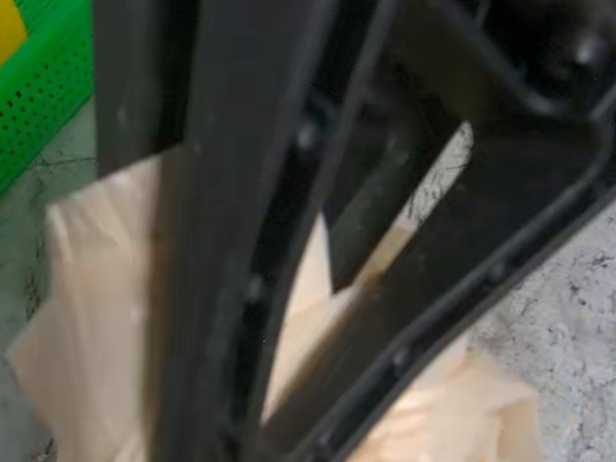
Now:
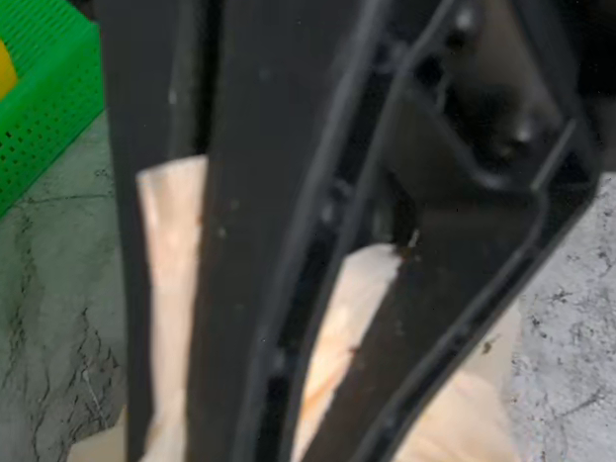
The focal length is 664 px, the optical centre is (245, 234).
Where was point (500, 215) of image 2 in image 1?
moved
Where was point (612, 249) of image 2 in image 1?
out of view
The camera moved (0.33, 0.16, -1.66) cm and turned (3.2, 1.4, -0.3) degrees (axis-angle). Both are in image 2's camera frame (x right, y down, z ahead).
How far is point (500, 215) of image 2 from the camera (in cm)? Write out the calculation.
In image 1: it moved, so can't triangulate
Depth by eye ≈ 10.1 cm
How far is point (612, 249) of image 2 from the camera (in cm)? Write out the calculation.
In image 1: out of view, so can't triangulate
Depth by eye ≈ 37.4 cm
